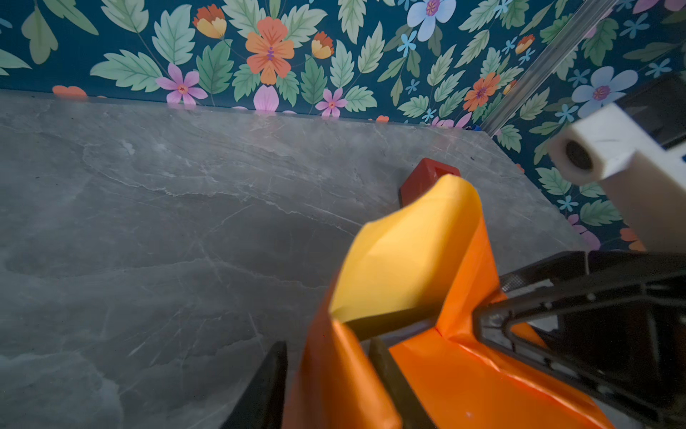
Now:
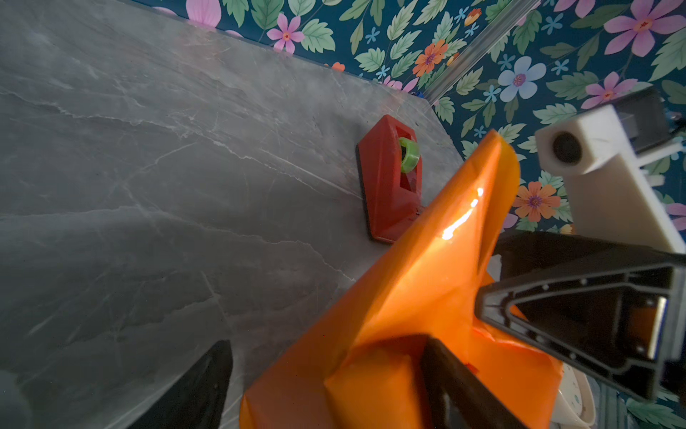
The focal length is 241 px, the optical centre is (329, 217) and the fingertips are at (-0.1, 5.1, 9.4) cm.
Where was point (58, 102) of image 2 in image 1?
[165, 187]
